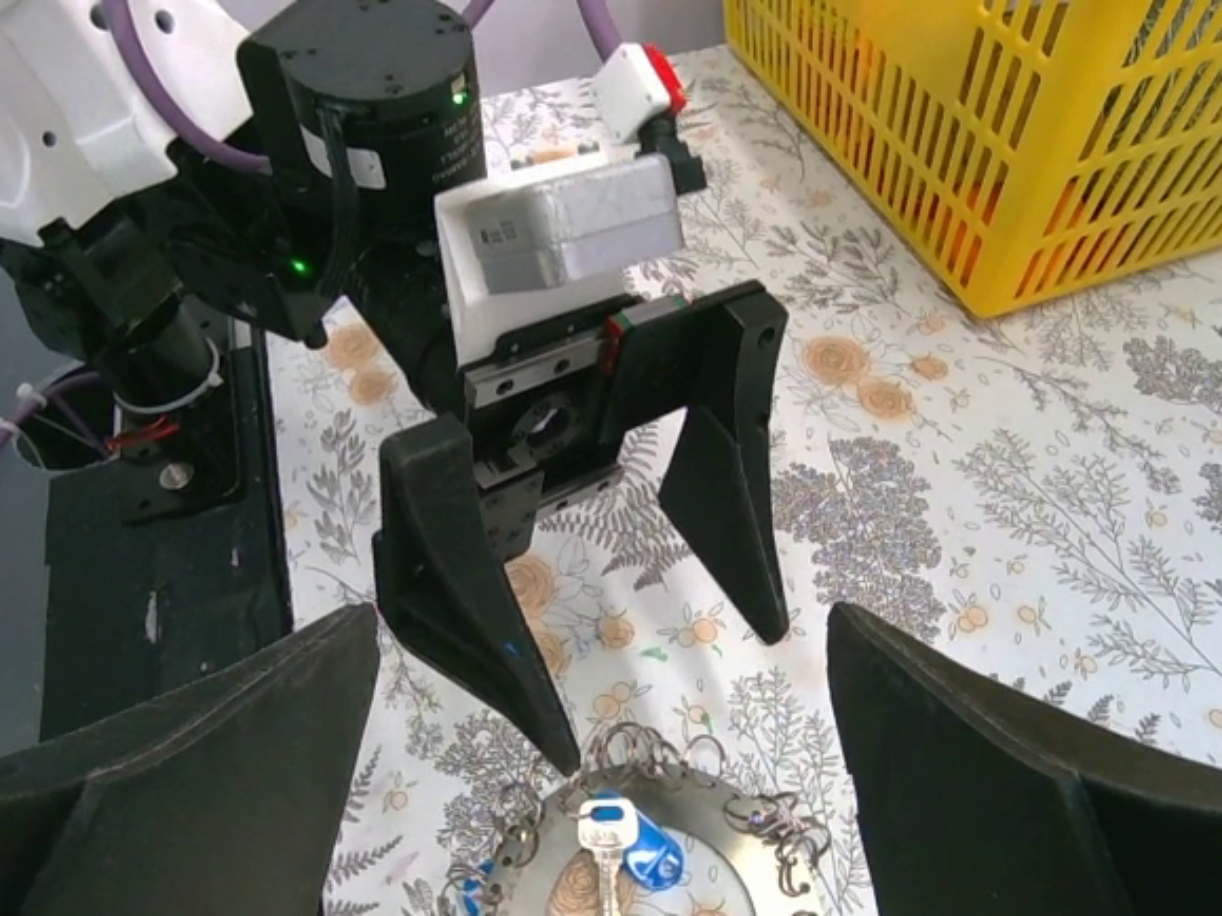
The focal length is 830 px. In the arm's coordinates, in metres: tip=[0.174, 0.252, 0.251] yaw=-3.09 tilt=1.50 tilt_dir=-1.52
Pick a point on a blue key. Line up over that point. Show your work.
Blue key: at (655, 860)
Where the gripper would land: (640, 898)
Error right in the image ~ 0.007 m
Error up in the image ~ 0.014 m
Image right, in the arm's axes = (cos(yaw), sin(yaw)) = (cos(-3.09), sin(-3.09)) = (-0.999, -0.052)
Image up, in the arm's axes = (-sin(yaw), cos(yaw)) = (0.052, -0.999)
Move = error right * image right + error up * image up = 0.007 * (-0.999, -0.052) + 0.014 * (0.052, -0.999) = (-0.006, -0.014) m
Target = tip + move = (0.174, 0.252) + (-0.006, -0.014) = (0.168, 0.238) m
Length of the move = sqrt((-0.006)**2 + (-0.014)**2) = 0.015 m
Lined up already (within 0.02 m)? 0.015 < 0.02, so yes
